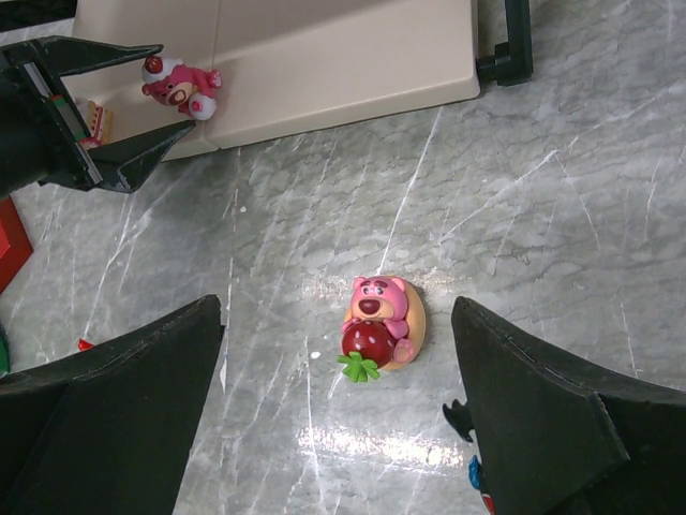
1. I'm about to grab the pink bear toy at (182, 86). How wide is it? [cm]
Close to 3.4 centimeters.
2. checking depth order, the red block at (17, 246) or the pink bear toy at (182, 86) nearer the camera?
I'd say the pink bear toy.
